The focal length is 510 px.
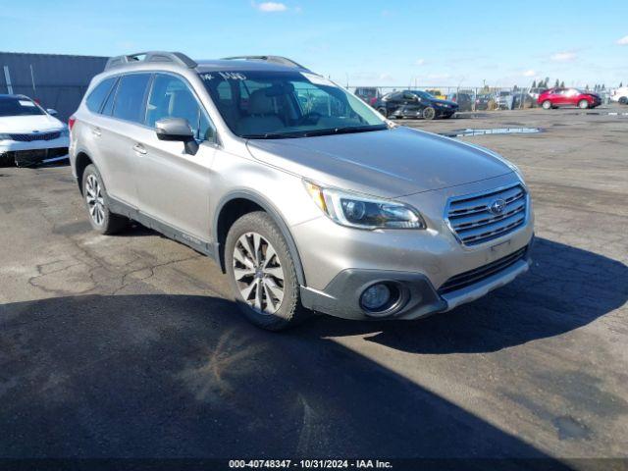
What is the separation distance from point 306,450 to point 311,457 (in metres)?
0.05

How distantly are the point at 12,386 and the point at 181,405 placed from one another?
42.3 inches

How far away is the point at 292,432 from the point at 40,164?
11.3m

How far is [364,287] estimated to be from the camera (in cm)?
295

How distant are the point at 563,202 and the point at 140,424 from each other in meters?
6.60

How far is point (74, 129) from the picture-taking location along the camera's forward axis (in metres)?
6.08

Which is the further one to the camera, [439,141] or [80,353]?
[439,141]

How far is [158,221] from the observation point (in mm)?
4594

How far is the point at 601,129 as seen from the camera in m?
19.3

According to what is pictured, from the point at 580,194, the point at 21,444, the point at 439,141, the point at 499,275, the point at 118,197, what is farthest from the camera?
the point at 580,194

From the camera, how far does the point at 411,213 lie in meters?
2.97

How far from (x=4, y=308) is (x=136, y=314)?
112 centimetres

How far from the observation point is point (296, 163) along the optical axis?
324 cm

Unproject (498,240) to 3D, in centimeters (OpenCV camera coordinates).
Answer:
(119, 3, 328)

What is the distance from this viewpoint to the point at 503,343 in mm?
3475

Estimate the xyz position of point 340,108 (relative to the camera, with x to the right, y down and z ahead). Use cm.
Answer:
(25, -116, 464)

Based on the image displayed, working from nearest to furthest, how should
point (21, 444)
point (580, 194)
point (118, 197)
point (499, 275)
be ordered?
point (21, 444) → point (499, 275) → point (118, 197) → point (580, 194)

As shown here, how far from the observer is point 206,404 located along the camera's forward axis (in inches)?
112

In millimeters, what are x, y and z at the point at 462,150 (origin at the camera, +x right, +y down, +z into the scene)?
(1138, -650, 3898)

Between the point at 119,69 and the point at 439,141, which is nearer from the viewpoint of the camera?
the point at 439,141

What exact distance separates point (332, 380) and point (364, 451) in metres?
0.63

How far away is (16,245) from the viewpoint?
225 inches
